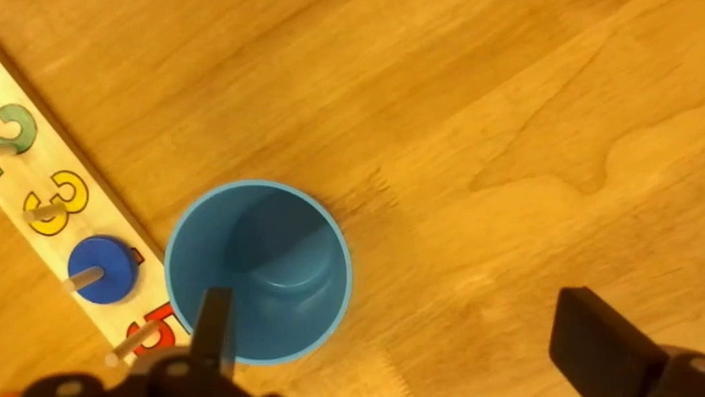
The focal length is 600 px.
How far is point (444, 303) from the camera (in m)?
0.318
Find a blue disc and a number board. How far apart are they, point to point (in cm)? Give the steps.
Blue disc: at (113, 261), depth ≈ 32.6 cm
Number board: at (43, 188), depth ≈ 33.4 cm
Gap across the image ≈ 5.8 cm
Depth gap = 33.4 − 32.6 = 0.8 cm
Straight-line distance = √(gap across the image² + depth gap²) = √(5.8² + 0.8²) = 5.9 cm
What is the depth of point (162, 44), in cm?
31.8
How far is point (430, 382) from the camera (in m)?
0.327
